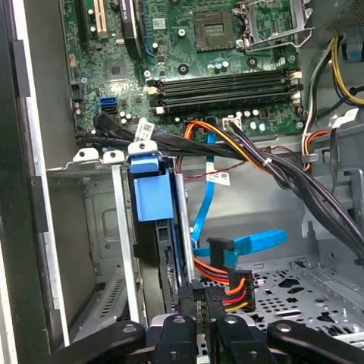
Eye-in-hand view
Query: What depth would a depth sensor at the camera report for the surface at (326, 243)? In inches, please. Reply in plain English.
Result: That's 12.5 in.
Query: What depth would a depth sensor at the camera report for the green motherboard at (205, 46)? In inches, please. Reply in plain English.
Result: That's 12.6 in.
Query: What depth would a depth sensor at the camera report for the surface at (325, 98)? In inches, please. Reply in plain English.
Result: That's 13.2 in.
Query: What depth would a depth sensor at the camera report for the surface at (229, 65)? In inches, please. Reply in plain English.
Result: That's 12.7 in.
Query: What depth would a depth sensor at the camera report for the surface at (289, 219)? In inches, please. Reply in plain English.
Result: That's 13.6 in.
